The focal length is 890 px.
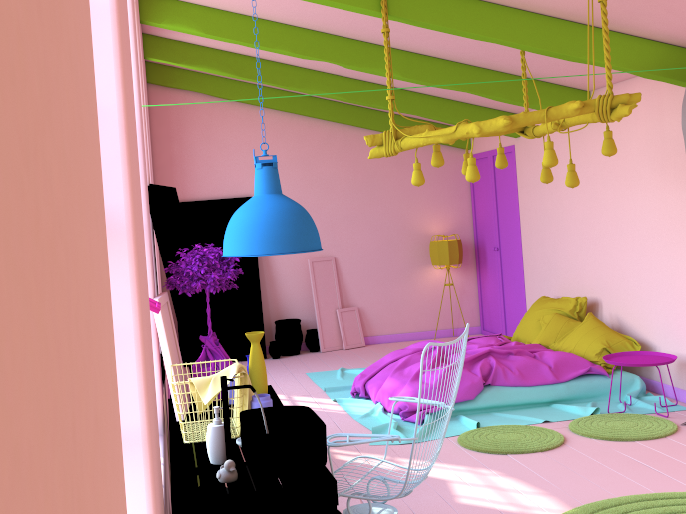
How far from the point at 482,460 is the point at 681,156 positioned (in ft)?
10.5

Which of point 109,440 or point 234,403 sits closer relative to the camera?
point 109,440

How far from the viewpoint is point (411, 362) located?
884cm

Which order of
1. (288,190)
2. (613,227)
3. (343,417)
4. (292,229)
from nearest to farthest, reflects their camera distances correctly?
1. (292,229)
2. (343,417)
3. (613,227)
4. (288,190)

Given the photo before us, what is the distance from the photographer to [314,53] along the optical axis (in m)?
8.57

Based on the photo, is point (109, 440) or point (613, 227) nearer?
point (109, 440)

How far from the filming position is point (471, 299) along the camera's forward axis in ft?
42.2

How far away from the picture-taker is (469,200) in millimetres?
12816

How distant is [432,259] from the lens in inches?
490

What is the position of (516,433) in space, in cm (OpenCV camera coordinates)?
(137, 139, 719)

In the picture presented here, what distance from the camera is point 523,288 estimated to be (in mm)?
11279

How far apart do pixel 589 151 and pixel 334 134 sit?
4132 mm

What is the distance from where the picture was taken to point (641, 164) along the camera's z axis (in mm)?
8353

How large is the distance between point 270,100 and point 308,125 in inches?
25.6

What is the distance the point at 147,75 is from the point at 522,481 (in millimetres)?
7875

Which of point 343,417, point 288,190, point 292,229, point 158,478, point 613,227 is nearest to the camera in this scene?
point 158,478

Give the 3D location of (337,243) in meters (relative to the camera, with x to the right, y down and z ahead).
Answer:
(-0.09, -0.20, 12.45)

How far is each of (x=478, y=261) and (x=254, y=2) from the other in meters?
6.06

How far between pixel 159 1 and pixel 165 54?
1.83 meters

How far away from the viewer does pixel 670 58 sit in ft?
23.4

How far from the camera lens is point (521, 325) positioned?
32.5 ft

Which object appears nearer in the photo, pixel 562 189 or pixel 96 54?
pixel 96 54

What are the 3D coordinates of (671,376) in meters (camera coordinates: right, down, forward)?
(2.94, 1.07, 8.22)
